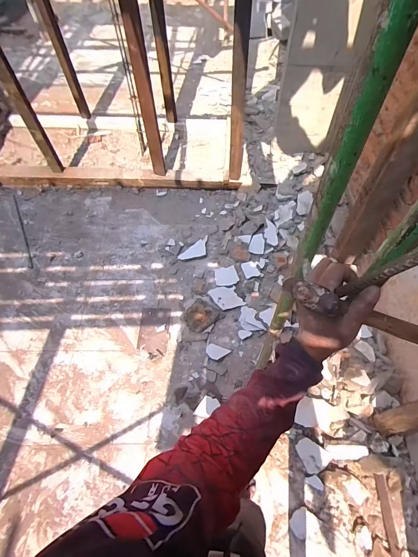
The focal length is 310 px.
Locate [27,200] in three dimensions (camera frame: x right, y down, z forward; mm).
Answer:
(-1136, -496, 1995)

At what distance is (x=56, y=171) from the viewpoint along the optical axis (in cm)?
189.1

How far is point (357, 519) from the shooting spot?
3.685 ft

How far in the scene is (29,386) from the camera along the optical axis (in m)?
1.363

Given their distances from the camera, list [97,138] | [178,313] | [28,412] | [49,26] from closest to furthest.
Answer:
1. [28,412]
2. [178,313]
3. [49,26]
4. [97,138]

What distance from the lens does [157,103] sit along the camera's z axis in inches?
92.31

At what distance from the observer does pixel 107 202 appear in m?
1.989

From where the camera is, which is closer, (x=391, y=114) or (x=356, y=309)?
(x=356, y=309)

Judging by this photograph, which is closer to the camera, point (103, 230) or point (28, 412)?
point (28, 412)

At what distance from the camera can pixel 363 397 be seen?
1.257 metres

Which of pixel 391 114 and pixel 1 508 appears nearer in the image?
pixel 1 508

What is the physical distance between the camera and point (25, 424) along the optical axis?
4.177 ft

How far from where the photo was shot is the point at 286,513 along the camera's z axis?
114.2 centimetres

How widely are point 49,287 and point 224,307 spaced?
0.896 m

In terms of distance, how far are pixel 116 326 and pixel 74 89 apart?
1.731 m

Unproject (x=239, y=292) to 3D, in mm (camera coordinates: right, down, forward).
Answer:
(161, 69, 1601)

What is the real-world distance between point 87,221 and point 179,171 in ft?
2.160

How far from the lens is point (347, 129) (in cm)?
37.4

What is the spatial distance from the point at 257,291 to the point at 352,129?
125.7cm

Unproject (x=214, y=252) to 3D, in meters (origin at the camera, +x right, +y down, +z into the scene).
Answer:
(0.036, -0.151, 1.750)

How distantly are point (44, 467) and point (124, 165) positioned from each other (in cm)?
176.3

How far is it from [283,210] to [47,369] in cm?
149.0

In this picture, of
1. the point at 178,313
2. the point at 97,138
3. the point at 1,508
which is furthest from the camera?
the point at 97,138
